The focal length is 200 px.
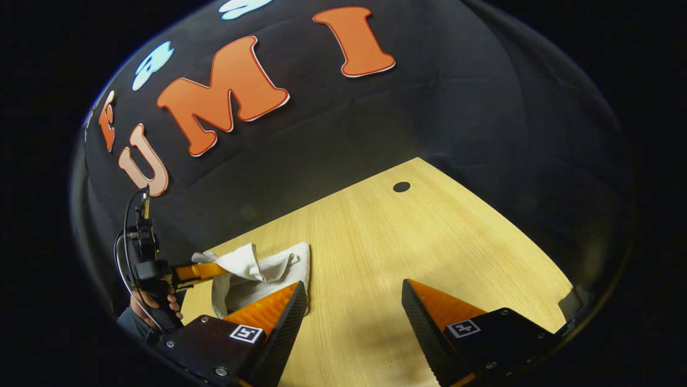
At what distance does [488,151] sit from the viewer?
0.487 meters

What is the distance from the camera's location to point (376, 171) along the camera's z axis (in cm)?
63.7

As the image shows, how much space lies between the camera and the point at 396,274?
309 mm

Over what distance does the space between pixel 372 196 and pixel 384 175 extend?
4.35 inches

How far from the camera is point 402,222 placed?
415 mm

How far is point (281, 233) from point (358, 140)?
41.7cm

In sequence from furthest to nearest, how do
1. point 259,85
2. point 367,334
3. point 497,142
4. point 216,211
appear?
point 216,211 → point 497,142 → point 259,85 → point 367,334

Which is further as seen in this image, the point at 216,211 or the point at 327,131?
the point at 216,211

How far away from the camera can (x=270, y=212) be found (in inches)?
25.99

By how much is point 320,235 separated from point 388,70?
56.0 centimetres

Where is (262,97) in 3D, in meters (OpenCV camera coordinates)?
(-0.211, -0.288, 0.409)

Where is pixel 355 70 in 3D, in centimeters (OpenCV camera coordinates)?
(3.0, -37.4, 41.2)

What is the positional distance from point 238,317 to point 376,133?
57.5cm

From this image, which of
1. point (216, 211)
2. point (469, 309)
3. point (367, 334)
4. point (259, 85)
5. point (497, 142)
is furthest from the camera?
point (216, 211)

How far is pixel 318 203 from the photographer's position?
648 millimetres

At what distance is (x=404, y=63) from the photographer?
40.6 centimetres

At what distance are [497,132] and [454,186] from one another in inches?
11.04

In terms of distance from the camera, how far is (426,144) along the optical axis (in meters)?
0.596

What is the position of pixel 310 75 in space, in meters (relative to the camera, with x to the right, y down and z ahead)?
(-0.086, -0.347, 0.402)

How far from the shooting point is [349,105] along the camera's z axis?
0.478 meters

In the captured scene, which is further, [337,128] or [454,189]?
[337,128]

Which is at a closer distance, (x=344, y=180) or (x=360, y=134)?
(x=360, y=134)

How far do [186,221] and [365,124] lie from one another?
81.8cm
